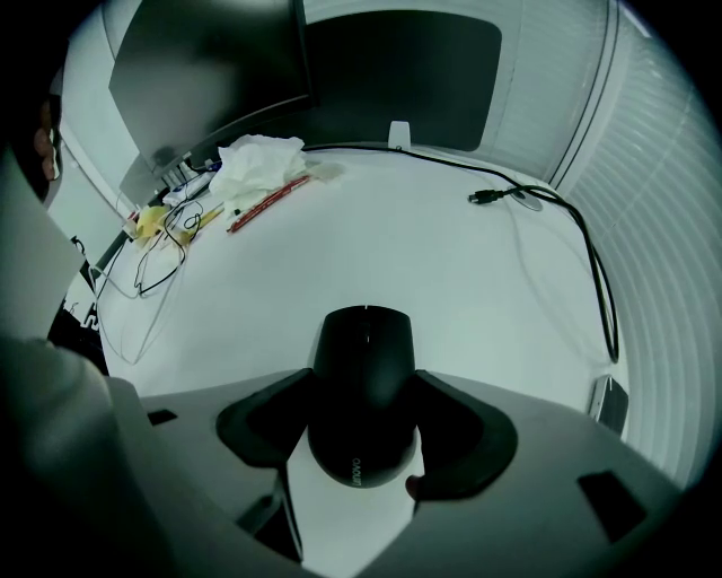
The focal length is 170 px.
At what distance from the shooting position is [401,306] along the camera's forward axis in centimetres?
13.7

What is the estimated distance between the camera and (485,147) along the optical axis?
234mm

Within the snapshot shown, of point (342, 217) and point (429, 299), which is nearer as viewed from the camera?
point (429, 299)

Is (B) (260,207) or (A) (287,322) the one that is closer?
(A) (287,322)

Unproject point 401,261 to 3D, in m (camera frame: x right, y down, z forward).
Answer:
(0.035, -0.025, 0.157)

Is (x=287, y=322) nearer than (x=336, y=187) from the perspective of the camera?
Yes

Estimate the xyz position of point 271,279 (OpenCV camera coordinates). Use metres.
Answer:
(-0.095, -0.009, 0.161)

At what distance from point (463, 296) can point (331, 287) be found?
4.61 inches

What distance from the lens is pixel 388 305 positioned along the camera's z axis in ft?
0.455

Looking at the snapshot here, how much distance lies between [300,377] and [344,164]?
309mm

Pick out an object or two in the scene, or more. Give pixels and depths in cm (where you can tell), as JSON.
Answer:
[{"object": "white table", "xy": [452, 260], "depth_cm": 15.2}, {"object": "black computer mouse", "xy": [363, 344], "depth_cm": 8.6}, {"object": "monitor", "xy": [213, 58]}]

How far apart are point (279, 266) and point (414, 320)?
0.143 meters

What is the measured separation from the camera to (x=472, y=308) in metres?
0.130

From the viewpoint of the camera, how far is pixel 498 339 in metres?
0.116

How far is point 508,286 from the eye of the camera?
13.5cm

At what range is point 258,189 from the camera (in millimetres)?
219

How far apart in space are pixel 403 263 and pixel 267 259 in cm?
14.6

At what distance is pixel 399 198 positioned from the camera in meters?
0.198
